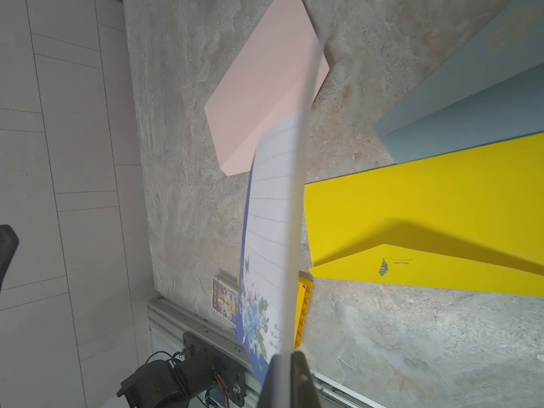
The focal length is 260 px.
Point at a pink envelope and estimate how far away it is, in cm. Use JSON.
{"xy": [256, 93], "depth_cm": 36.5}
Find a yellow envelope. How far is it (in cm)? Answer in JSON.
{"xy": [450, 221], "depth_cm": 23.0}
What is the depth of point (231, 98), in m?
0.401
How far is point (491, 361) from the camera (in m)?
0.223
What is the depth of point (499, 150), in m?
0.202
